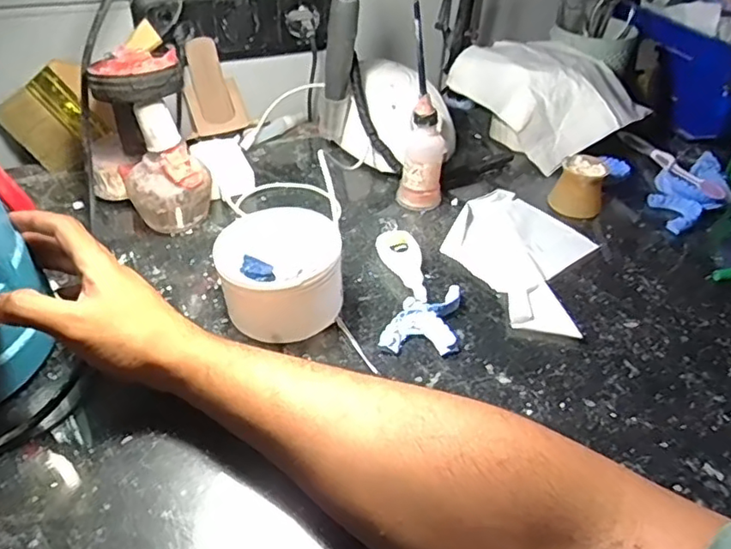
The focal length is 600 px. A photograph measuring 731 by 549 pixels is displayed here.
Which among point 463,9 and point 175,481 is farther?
point 463,9

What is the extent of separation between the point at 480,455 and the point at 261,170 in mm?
445

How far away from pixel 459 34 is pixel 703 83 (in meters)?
0.282

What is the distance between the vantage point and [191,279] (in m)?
0.501

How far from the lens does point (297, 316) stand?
1.378ft

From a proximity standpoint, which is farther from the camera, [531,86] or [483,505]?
[531,86]

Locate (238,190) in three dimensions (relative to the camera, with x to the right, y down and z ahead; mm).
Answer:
(-129, -85, 599)

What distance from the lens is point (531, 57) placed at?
64.8 cm

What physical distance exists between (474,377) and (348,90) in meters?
0.337

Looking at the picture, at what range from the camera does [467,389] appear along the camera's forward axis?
42.3 cm

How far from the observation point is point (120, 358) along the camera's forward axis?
362 millimetres

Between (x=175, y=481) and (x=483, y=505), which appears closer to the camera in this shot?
(x=483, y=505)

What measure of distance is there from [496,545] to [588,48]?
0.581m

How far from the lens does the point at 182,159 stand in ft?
1.670

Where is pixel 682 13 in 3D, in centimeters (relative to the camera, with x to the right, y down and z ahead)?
(36.2, -29.9, 68.3)

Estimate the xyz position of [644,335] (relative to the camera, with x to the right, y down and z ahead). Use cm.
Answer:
(21.6, 4.7, 46.8)

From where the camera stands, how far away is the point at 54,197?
586 millimetres

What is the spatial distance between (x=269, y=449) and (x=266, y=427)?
0.014 meters

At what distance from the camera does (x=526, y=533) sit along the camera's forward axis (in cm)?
27.9

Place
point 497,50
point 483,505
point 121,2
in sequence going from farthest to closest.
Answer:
1. point 497,50
2. point 121,2
3. point 483,505

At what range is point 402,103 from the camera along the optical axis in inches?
24.20

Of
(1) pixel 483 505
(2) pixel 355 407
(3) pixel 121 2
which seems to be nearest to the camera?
(1) pixel 483 505

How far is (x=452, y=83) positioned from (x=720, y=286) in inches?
13.83
